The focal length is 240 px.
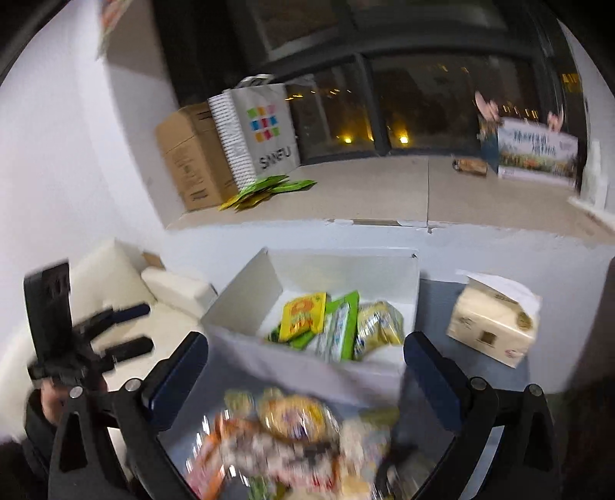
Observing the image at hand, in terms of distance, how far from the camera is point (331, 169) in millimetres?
789

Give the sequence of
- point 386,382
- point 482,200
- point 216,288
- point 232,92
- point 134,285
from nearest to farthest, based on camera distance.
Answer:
point 386,382
point 482,200
point 232,92
point 216,288
point 134,285

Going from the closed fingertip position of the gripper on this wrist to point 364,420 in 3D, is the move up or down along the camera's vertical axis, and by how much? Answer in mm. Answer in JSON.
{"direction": "down", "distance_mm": 134}

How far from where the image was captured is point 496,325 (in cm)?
21.9

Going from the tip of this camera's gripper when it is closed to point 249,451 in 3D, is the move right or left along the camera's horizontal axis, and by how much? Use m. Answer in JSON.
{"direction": "left", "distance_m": 0.059}

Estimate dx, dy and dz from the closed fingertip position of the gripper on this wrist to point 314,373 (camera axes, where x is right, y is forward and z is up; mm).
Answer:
(11, 113, -82)

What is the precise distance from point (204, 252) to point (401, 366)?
72.4 centimetres

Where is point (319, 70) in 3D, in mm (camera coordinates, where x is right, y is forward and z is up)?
(63, 685, 759)

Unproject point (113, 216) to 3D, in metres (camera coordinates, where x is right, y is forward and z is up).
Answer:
(-1.099, 1.017, 0.287)

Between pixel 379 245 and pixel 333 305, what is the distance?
0.148m

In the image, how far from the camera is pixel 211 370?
14.90 inches

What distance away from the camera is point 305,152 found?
3.154ft

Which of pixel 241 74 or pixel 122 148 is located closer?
pixel 122 148

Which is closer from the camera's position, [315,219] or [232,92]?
[315,219]

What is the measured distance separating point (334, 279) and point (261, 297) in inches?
5.66

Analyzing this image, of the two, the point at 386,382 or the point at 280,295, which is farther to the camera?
the point at 280,295

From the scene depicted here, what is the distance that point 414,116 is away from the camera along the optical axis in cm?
65.3

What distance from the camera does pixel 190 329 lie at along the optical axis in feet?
2.844

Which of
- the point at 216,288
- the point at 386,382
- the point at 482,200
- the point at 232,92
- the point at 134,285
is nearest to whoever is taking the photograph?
the point at 386,382

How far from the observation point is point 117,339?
90.3 centimetres

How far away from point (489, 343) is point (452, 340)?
2.66 inches

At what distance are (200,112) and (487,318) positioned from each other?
0.916 meters

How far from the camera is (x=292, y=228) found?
0.505m

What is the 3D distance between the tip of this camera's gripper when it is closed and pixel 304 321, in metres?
0.251

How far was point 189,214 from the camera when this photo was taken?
850 millimetres

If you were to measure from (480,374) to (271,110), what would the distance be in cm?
99.0

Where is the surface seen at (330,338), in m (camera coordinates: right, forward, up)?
(0.039, 0.329, -0.104)
